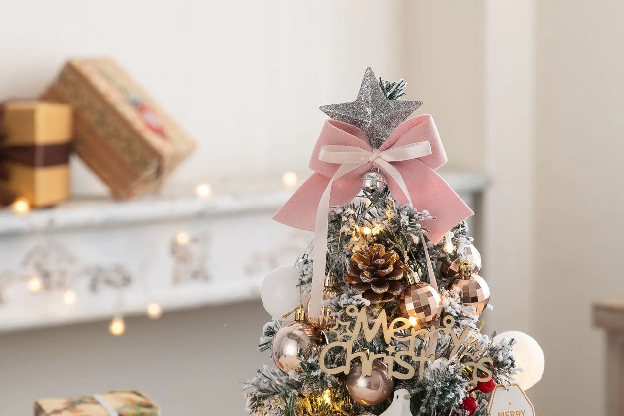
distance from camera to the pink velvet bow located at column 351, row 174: 1036mm.
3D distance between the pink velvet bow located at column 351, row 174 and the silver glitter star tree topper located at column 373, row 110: 48mm.
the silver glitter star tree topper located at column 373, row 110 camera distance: 1039mm.
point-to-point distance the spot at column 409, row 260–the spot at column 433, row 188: 55mm.
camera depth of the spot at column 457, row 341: 1010mm.
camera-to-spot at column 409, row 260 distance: 1025mm.
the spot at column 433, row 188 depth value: 1033mm.
